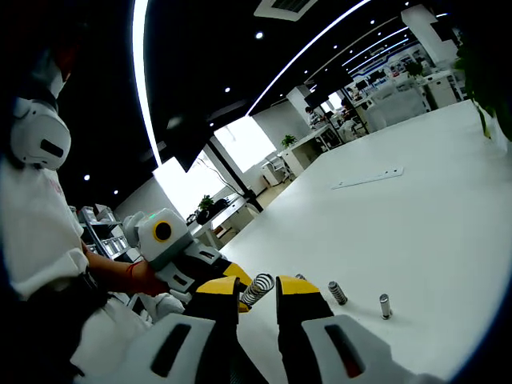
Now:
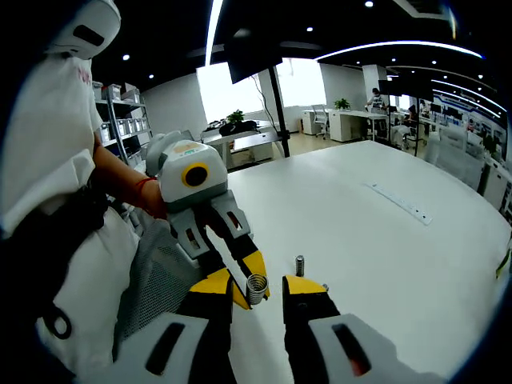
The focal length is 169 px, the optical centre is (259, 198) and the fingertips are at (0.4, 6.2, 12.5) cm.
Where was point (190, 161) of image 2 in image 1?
[154, 221]
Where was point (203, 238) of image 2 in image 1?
[188, 276]
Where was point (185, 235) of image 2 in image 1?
[173, 280]
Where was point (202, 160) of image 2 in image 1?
[163, 217]
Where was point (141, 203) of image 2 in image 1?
[135, 285]
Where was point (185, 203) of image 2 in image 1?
[165, 258]
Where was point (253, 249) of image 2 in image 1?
[228, 263]
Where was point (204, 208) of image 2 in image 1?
[181, 258]
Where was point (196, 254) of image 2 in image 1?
[186, 288]
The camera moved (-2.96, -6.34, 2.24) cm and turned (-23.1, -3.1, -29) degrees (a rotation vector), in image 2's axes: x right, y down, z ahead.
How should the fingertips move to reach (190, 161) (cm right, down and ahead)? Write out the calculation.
In image 1: (154, 221)
Lens distortion: large, but it has little effect on this depth
With the camera's turn undone = (154, 221) rotated by (23.1, 3.1, 29) degrees = (177, 99)
Parallax in y = 99 - 161 = -62 px
Pixels from centre = 99 - 198 = -99 px
Depth = (focal length * move down - pixels from centre * move ahead) / parallax = (169 * (-6.34) - (-99) * 2.24) / (-62) = (-1071.46 - (-221.76)) / (-62) = -849.7 / (-62) = 13.7 cm
Right of the camera ≈ -6.1 cm
Down from the camera ≈ -3.3 cm
Offset = (right, down, depth) - fingertips = (-6.1, -3.3, 13.7) - (0.4, 6.2, 12.5) = (-6.5, -9.5, 1.2) cm
Between the fingers? no
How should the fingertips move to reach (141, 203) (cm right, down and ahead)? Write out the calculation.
In image 1: (135, 285)
Lens distortion: too large to triangulate
Estimated depth ≈ 24.0 cm
Right of the camera ≈ -20.3 cm
Down from the camera ≈ 0.9 cm
Offset = (right, down, depth) - fingertips = (-20.3, 0.9, 24.0) - (0.4, 6.2, 12.5) = (-20.7, -5.3, 11.5) cm
Between the fingers? no
